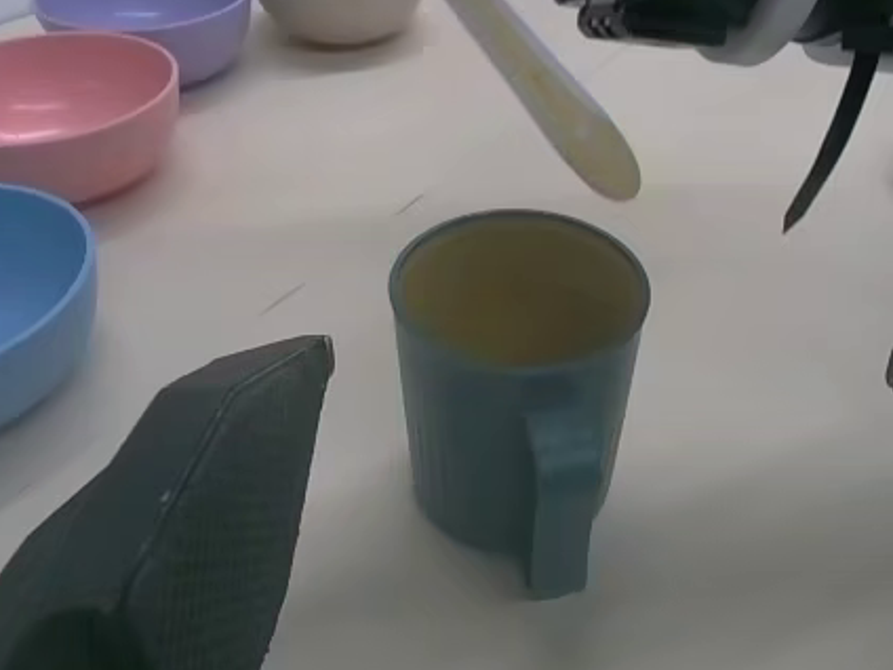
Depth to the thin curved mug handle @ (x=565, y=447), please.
23.9 centimeters
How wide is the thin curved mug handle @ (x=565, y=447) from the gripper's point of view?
1.9 centimeters
